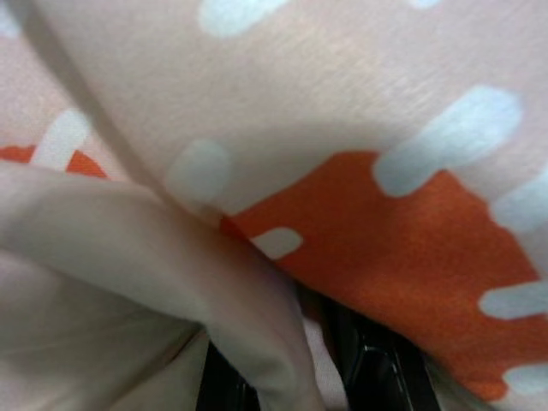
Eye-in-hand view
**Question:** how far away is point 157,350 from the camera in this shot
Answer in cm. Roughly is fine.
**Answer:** Depth: 8 cm.

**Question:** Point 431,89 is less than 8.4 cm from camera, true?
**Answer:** Yes

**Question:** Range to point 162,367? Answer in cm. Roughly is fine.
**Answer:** Its depth is about 8 cm.

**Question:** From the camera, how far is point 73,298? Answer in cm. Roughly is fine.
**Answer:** Its depth is about 8 cm.

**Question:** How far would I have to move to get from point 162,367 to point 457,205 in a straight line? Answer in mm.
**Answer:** Best guess: 73 mm.

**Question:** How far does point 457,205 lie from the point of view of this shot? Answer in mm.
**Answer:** 53 mm or so.

